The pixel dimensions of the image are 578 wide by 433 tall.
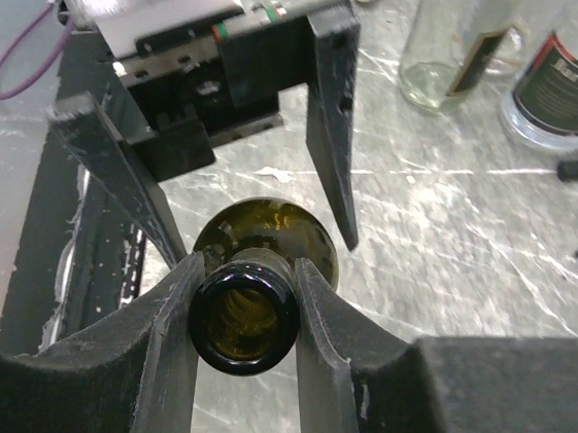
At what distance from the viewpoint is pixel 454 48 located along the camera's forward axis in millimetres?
399

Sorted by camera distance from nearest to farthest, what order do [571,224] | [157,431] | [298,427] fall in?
[157,431] < [298,427] < [571,224]

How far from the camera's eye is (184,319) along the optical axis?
10.9 centimetres

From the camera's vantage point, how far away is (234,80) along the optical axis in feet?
0.68

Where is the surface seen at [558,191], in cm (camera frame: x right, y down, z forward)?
(26.1, -2.4, 44.4)

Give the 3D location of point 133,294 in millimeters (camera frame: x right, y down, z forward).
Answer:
(-140, 70, 394)

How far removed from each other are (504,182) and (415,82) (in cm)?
13.2

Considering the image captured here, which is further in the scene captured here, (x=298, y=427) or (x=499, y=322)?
(x=499, y=322)

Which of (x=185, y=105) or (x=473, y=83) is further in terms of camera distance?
(x=473, y=83)

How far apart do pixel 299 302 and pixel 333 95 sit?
123mm

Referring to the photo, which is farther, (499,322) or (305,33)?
(499,322)

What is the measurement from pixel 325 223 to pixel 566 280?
0.22 m

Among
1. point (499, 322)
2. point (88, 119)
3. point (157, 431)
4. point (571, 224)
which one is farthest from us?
point (571, 224)

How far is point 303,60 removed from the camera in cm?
21.4

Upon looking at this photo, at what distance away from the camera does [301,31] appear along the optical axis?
197 mm

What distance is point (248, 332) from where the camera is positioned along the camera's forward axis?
4.74 inches

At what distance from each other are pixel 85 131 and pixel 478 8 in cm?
32.5

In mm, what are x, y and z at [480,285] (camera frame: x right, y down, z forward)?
(168, 61, 403)

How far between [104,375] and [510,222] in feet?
1.44

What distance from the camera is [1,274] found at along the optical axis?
396 millimetres

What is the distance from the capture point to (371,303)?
1.296 feet

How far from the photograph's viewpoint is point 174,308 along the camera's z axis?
9.8 centimetres

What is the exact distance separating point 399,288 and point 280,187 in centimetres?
14.6
